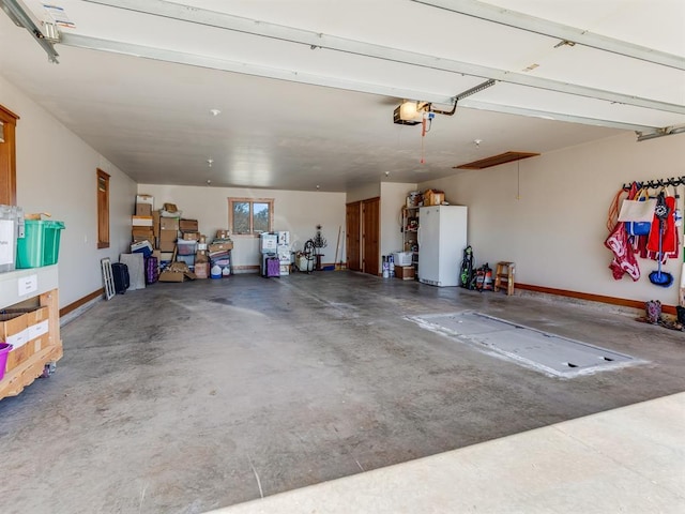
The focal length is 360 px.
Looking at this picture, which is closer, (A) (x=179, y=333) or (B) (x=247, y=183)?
(A) (x=179, y=333)

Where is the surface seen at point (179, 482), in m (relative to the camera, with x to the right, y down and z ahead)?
(-0.79, 1.09, 1.75)

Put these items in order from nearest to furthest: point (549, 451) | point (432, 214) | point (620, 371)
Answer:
point (549, 451) < point (620, 371) < point (432, 214)

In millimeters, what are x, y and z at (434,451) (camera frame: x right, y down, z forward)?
(512, 1087, 2020)

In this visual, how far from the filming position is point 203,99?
4039 mm

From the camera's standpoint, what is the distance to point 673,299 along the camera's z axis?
196 inches

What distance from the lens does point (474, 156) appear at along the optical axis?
701 centimetres

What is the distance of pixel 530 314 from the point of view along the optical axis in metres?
5.57

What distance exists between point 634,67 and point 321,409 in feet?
12.1

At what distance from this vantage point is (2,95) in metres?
3.55

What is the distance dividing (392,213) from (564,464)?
29.1 feet

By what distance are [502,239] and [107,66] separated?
7.26 meters

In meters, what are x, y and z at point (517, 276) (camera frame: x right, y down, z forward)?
(3.59, 0.41, 7.41)

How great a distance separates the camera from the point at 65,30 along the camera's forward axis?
2.45 metres

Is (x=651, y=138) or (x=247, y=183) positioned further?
(x=247, y=183)

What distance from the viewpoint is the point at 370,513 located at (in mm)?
1367

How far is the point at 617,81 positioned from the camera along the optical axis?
10.8 feet

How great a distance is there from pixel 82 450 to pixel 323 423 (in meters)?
1.37

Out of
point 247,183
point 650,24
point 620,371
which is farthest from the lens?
point 247,183

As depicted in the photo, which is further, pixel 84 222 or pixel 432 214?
pixel 432 214

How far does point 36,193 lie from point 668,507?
19.1 ft

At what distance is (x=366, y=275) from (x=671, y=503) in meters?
9.20

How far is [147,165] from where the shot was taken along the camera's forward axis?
778 cm
